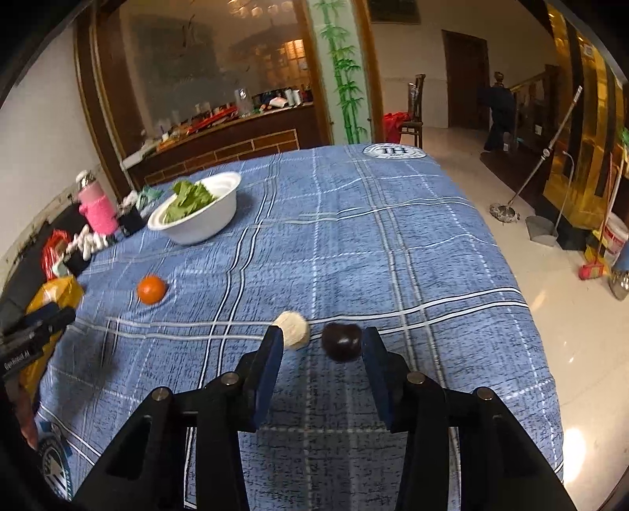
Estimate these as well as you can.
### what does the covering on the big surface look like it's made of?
woven fabric

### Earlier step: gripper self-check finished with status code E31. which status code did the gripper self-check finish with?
E31

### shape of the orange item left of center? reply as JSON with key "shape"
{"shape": "round"}

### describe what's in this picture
A black gripper points over a blue patterned cloth holding a white bowl of leafy greens, an orange fruit, a pale round item and a dark round item, with a room and tiled floor behind.

### How far would I have to move to get from the dark plum located at (x=341, y=341) to the pale round fruit located at (x=293, y=328) in a straight line (cm)?
4 cm

